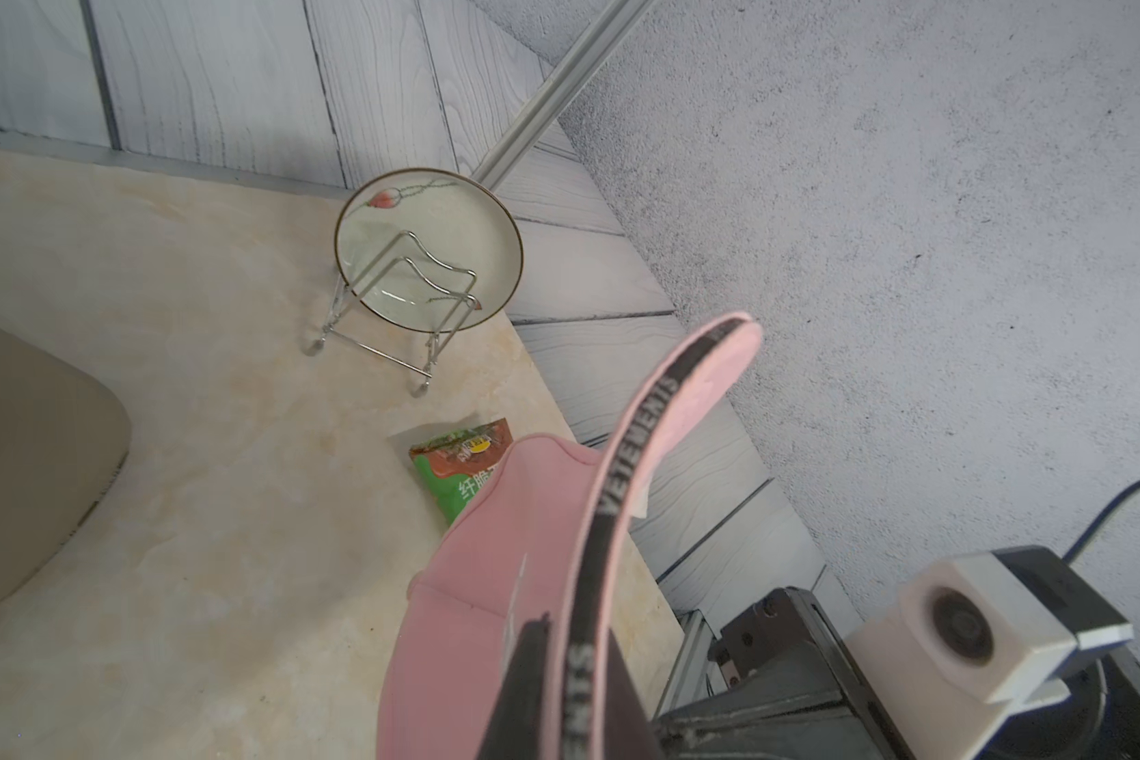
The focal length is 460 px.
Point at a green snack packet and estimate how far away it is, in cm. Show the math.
Position in the image: (456, 459)
Edge pixels: (427, 488), (511, 437)
Apparent size = sqrt((511 - 427)^2 + (488 - 437)^2) = 98 px
Real size ≈ 10.5 cm
Distance = focal length * real size / apparent size = 460 * 10.5 / 98 = 49.3 cm
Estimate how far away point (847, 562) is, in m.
0.598
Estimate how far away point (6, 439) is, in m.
0.245
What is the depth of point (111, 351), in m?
0.322
